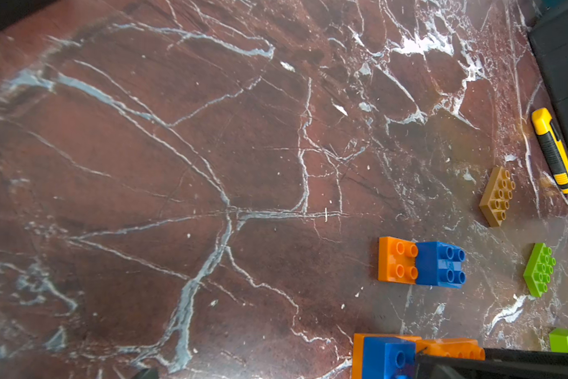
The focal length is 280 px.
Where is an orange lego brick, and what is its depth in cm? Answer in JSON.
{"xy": [397, 251], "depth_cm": 21.0}
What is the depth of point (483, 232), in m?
0.309
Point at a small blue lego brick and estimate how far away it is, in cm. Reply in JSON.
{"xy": [438, 260], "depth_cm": 21.2}
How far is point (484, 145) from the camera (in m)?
0.333
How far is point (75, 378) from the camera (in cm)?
11.7
